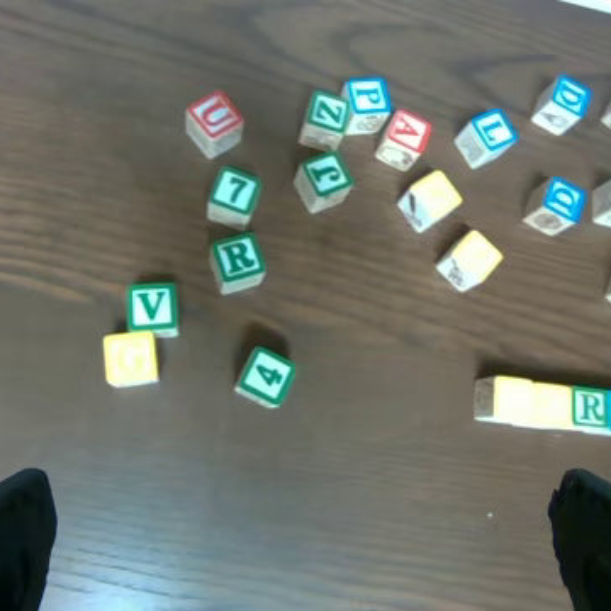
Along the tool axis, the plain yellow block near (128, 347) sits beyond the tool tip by 22.7 centimetres.
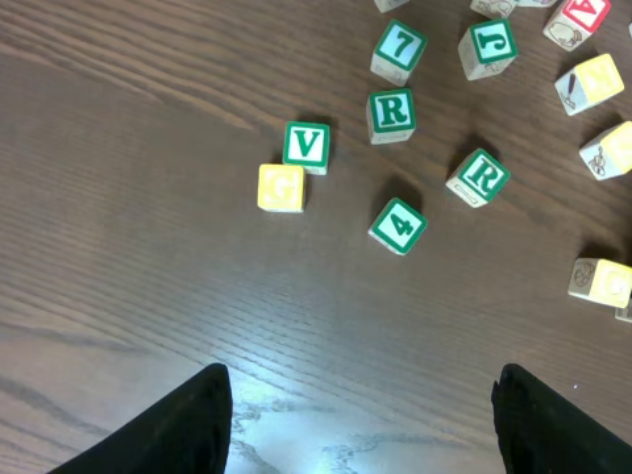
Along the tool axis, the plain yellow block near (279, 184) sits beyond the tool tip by 20.9 centimetres.
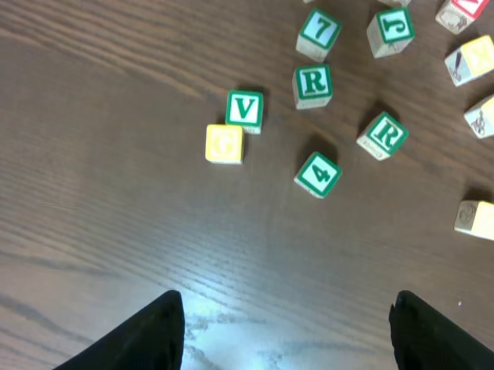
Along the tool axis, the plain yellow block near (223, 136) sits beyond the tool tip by 21.2 centimetres.
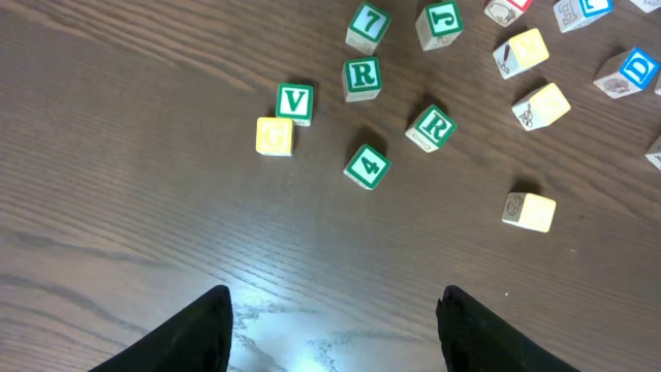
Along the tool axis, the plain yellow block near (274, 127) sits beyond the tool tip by 21.3 centimetres.
